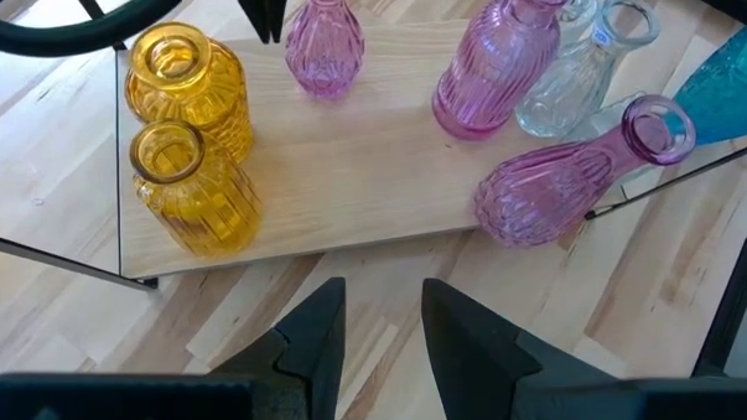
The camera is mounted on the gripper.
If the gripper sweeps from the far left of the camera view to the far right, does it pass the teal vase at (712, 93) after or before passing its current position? after
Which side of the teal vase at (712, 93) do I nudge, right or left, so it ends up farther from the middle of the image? left
